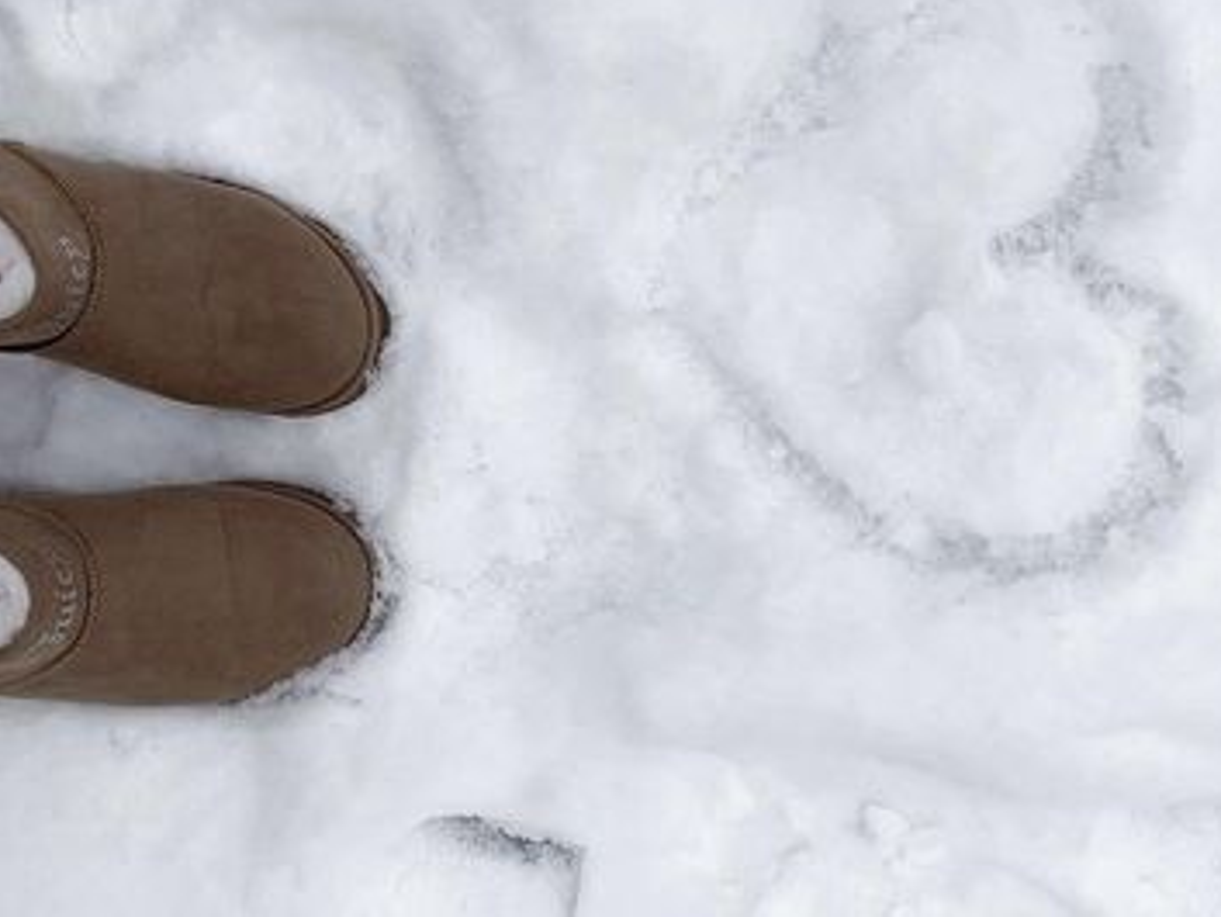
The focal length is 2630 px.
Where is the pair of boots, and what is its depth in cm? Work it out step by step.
Pixel: (153, 333)
Opposite edges: (105, 167), (140, 700)
Apparent span = sqrt((140 - 105)^2 + (700 - 167)^2) = 534 px
Actual span: about 25.4 cm
Depth = focal length * actual span / apparent span = 2630 * 25.4 / 534 = 125.1 cm
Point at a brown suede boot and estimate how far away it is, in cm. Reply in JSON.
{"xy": [174, 282], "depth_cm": 124.8}
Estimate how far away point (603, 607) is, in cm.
128.3
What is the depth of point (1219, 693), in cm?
123.4
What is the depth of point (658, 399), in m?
1.267
